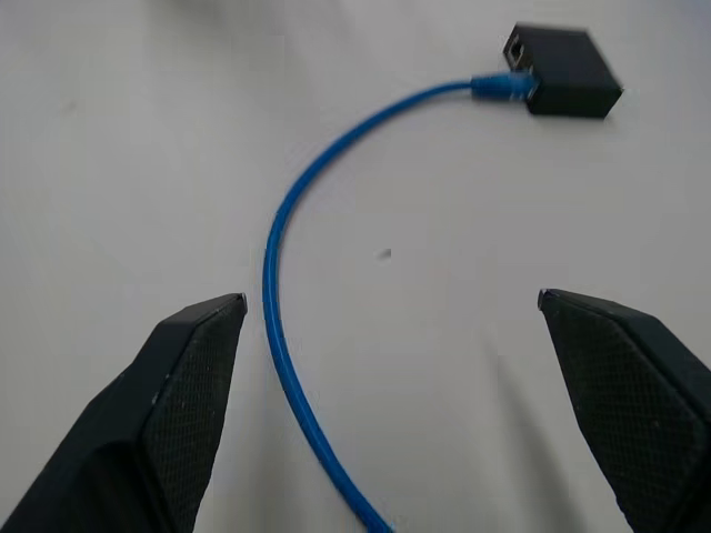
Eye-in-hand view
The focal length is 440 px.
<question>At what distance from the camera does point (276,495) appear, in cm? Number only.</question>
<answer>12.2</answer>
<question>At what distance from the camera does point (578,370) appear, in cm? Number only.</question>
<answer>8.7</answer>
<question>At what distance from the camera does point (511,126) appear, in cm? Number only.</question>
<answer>22.4</answer>
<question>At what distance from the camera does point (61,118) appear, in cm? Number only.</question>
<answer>19.0</answer>
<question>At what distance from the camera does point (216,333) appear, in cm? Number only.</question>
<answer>8.3</answer>
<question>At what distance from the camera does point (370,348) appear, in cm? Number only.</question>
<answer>15.2</answer>
